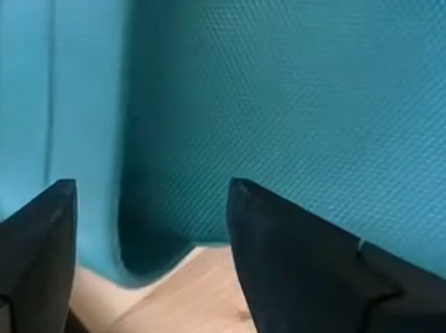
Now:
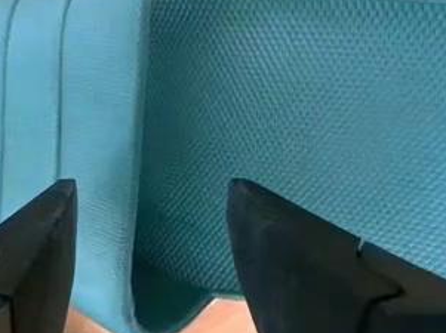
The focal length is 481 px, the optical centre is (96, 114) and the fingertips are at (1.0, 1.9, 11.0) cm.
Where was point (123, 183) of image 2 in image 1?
[111, 148]
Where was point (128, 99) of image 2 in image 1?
[115, 68]
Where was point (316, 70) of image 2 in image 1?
[294, 32]
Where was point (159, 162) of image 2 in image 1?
[144, 123]
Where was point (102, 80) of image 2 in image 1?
[91, 50]
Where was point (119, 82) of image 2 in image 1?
[106, 51]
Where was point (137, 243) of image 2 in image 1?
[123, 197]
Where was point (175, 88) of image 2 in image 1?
[160, 53]
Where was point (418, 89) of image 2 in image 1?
[387, 49]
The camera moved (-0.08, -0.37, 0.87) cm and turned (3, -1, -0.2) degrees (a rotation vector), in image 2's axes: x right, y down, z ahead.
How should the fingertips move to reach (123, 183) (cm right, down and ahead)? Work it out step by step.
Same point in image 1: (111, 148)
Lens distortion: small
With the camera's turn undone = (111, 148) rotated by (-3, 1, 0.2) degrees = (119, 174)
Shift in y = 174 - 183 = -9 px, too small to triangulate
Depth ≈ 12.0 cm
Right of the camera = (x - centre x) * depth / focal length = (123 - 96) * 12.0 / 481 = 0.7 cm
Down from the camera = (y - centre y) * depth / focal length = (183 - 114) * 12.0 / 481 = 1.7 cm
Offset = (right, down, depth) - fingertips = (0.7, 1.7, 12.0) - (1.0, 1.9, 11.0) = (-0.3, -0.2, 1.0) cm
Between the fingers? maybe
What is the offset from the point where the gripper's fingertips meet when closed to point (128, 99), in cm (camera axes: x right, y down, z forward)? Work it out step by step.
Same point in image 1: (115, 68)
Lens distortion: small
With the camera's turn undone = (115, 68) rotated by (-3, 1, 0.2) degrees = (123, 93)
Shift in y = 93 - 99 = -6 px, too small to triangulate
Depth ≈ 11.7 cm
Right of the camera = (x - centre x) * depth / focal length = (128 - 96) * 11.7 / 481 = 0.8 cm
Down from the camera = (y - centre y) * depth / focal length = (99 - 114) * 11.7 / 481 = -0.4 cm
Offset = (right, down, depth) - fingertips = (0.8, -0.4, 11.7) - (1.0, 1.9, 11.0) = (-0.2, -2.3, 0.7) cm
Between the fingers? no
